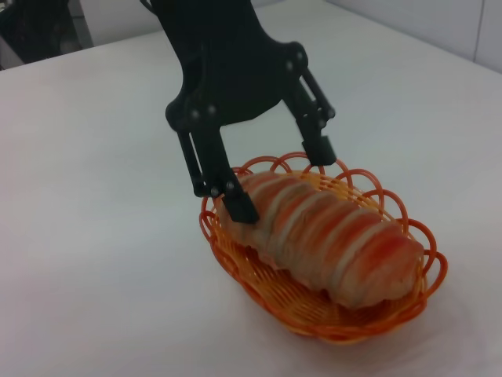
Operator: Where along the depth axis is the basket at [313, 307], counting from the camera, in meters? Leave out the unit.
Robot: 0.293
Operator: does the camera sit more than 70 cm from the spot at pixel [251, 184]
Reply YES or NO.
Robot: NO
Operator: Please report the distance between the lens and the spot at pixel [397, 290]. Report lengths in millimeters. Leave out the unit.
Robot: 256
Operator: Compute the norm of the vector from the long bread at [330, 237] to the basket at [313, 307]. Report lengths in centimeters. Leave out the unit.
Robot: 5.8
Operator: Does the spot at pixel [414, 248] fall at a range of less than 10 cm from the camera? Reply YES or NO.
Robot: NO
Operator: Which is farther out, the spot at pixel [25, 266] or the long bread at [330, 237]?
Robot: spot at pixel [25, 266]
